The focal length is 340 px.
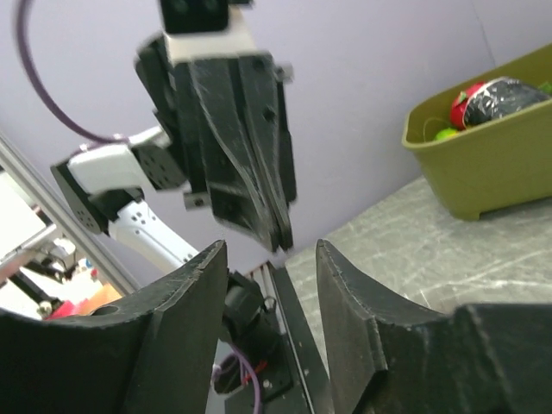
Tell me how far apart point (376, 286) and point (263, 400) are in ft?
1.544

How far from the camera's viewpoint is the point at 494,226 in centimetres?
54.1

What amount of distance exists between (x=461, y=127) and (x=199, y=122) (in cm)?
60.2

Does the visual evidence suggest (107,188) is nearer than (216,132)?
No

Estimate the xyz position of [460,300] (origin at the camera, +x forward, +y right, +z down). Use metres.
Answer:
(0.457, 0.241, 0.129)

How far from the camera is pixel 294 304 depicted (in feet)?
2.146

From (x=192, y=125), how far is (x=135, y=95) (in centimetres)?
54.8

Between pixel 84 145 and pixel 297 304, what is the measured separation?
539 mm

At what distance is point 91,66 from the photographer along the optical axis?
25.60 inches

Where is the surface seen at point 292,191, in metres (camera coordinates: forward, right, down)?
(0.245, 0.008, -0.010)

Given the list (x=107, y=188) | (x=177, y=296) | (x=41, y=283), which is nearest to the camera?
(x=177, y=296)

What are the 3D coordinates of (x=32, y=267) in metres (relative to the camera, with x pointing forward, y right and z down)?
(1.215, -0.905, 0.226)

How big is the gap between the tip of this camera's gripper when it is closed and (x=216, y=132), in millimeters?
78

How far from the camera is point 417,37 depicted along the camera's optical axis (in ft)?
2.515

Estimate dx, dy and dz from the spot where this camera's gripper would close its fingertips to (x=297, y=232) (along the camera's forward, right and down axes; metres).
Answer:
(0.691, 0.042, 0.049)

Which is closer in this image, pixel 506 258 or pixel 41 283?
pixel 506 258

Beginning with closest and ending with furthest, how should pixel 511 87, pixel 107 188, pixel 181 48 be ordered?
pixel 181 48
pixel 107 188
pixel 511 87

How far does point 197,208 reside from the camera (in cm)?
23.4

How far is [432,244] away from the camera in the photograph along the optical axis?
0.585 metres

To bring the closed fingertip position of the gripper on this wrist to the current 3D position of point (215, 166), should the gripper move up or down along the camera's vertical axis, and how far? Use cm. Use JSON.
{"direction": "up", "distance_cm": 4.3}

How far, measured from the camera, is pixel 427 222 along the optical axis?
64.8 cm

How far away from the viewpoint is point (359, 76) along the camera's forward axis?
2.517 feet

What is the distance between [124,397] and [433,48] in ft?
2.964

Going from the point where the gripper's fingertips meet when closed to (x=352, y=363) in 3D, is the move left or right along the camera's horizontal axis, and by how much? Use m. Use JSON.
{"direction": "right", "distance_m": 0.021}

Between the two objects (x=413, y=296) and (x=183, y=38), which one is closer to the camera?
(x=183, y=38)

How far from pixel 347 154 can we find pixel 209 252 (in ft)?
2.358

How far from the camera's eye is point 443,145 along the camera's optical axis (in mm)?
505
